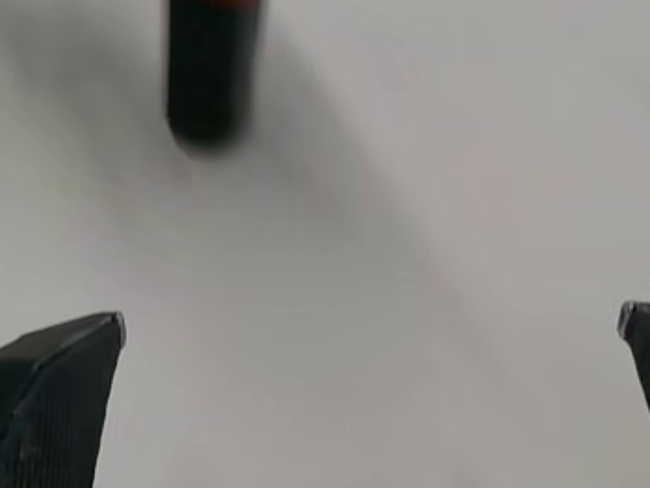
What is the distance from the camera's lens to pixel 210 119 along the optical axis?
0.857 feet

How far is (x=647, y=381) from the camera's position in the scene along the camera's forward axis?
9.8cm

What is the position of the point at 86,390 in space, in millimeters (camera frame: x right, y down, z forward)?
(-28, 17, 84)

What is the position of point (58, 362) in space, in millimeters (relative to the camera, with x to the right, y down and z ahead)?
(-28, 13, 75)

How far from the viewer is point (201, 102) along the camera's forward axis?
0.26 m

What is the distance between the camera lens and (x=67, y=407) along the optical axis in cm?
7.8

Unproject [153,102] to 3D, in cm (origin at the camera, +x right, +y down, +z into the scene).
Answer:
(-6.7, -5.4, 28.4)

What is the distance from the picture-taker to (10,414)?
65mm

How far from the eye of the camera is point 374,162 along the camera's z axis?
286mm

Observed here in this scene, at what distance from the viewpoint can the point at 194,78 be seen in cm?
24.8

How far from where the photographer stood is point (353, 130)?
294 mm

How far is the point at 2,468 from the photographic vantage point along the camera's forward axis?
0.205ft
